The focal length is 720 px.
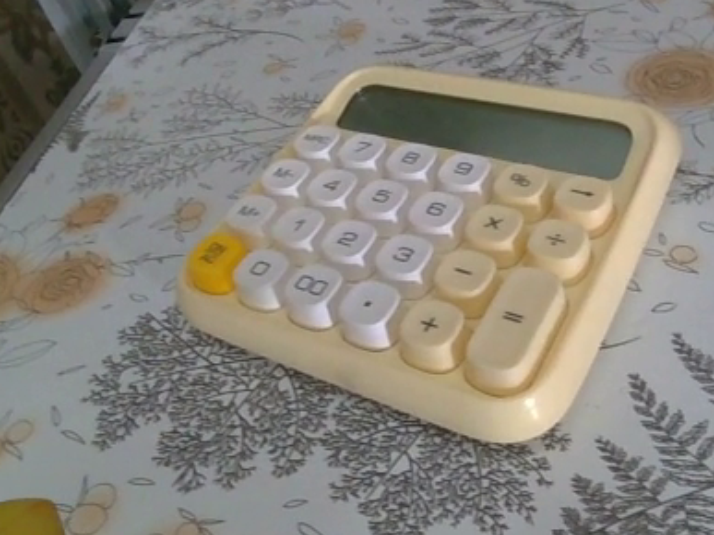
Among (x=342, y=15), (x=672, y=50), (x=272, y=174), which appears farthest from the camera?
(x=342, y=15)

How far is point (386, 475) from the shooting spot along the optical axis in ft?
0.599

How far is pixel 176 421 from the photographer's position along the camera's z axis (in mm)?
211

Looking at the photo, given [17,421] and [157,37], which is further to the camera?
[157,37]

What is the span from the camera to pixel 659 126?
21.1cm

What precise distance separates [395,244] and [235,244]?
0.165 feet

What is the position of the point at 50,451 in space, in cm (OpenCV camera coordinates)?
(-8.9, 5.3, 21.5)

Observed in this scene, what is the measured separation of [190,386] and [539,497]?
10.8cm

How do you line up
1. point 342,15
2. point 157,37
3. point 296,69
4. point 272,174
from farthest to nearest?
point 157,37, point 342,15, point 296,69, point 272,174

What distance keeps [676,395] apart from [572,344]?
31 mm

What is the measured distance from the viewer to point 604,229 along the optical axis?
195 millimetres

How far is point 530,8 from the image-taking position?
32.5 centimetres

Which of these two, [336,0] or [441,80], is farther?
[336,0]

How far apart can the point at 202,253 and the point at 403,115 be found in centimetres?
8.5

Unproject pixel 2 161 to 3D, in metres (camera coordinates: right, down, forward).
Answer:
(-0.200, -0.060, 0.421)

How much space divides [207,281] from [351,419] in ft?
0.195

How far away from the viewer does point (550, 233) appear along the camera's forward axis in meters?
0.191

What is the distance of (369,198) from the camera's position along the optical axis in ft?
0.719

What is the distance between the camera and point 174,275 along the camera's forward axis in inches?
10.04

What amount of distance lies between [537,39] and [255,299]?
181mm

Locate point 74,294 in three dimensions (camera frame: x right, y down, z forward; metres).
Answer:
(-0.100, 0.009, 0.262)

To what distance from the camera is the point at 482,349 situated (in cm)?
17.1

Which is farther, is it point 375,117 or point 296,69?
point 296,69
